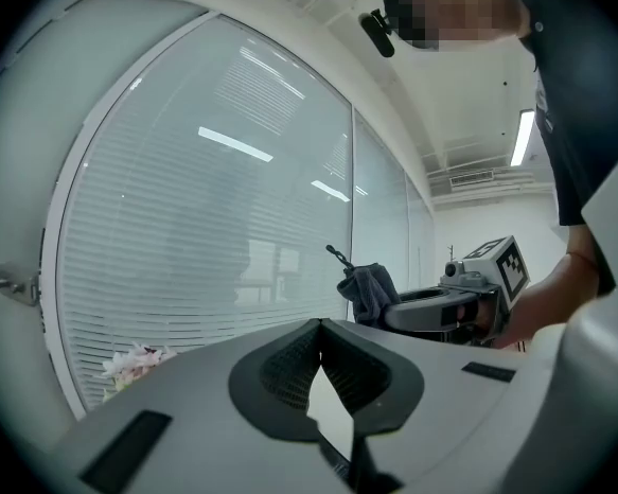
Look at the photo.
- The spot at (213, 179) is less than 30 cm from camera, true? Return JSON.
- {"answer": false}
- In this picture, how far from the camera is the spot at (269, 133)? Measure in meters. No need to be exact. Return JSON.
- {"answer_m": 0.52}
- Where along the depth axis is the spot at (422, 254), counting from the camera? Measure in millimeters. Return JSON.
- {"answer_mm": 1832}
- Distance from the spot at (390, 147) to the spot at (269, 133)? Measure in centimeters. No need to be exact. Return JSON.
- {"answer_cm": 142}
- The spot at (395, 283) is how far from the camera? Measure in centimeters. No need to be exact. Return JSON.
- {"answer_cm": 120}
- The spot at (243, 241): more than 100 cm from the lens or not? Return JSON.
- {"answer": false}
